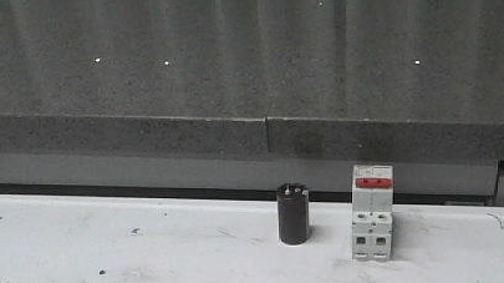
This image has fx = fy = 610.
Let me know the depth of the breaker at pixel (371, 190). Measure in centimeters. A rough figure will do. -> 53 cm.
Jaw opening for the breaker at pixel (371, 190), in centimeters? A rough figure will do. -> 3 cm.
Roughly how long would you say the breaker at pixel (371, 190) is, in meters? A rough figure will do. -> 0.08 m.
